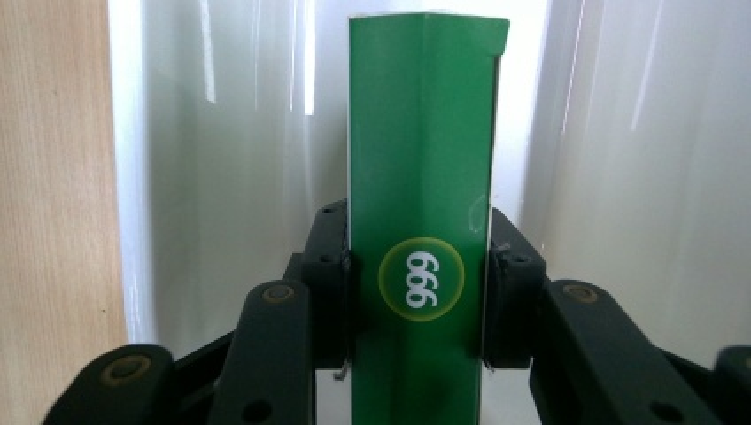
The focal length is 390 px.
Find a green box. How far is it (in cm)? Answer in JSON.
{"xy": [424, 55], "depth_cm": 7.2}
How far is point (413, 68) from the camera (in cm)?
7.3
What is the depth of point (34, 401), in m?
0.23
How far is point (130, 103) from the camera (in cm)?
20.1
